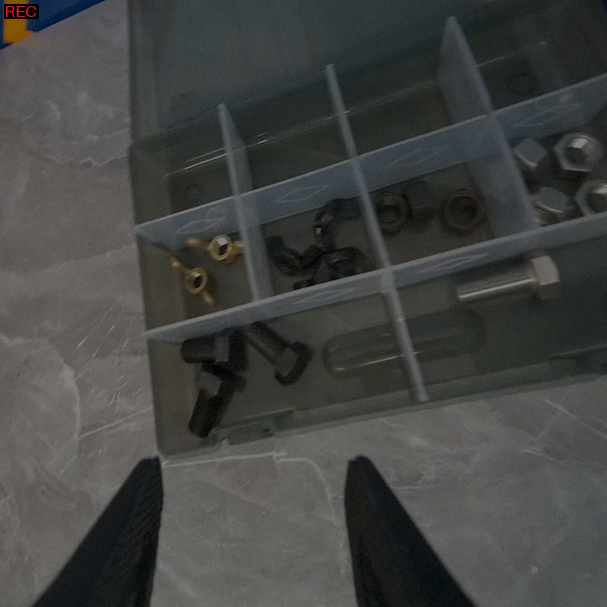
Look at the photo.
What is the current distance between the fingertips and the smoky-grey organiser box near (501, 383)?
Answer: 7.3 inches
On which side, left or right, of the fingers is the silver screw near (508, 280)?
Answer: right
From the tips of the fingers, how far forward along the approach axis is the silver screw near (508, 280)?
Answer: 5.4 inches
